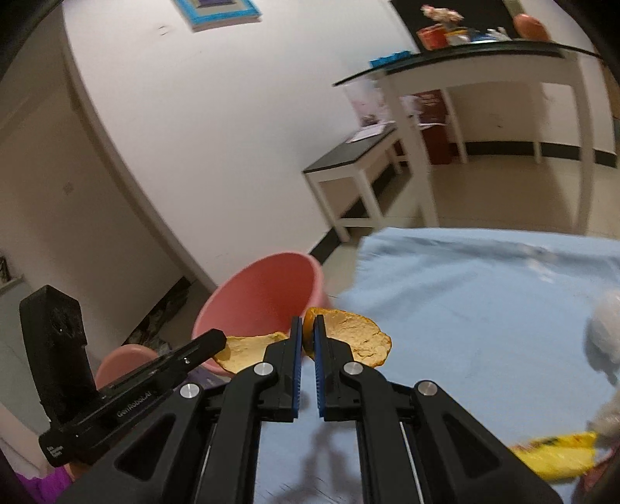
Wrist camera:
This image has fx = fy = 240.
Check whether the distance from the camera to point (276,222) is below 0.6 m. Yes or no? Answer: no
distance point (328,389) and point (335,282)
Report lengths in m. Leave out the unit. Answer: 1.024
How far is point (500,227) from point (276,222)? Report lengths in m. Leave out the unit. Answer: 1.025
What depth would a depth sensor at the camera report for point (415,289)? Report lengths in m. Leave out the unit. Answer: 0.248
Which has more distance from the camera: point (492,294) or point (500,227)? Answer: point (500,227)
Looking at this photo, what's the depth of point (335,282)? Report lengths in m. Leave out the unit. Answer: 1.089
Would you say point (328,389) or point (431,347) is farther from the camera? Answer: point (431,347)
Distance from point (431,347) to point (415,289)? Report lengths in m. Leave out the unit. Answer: 0.073
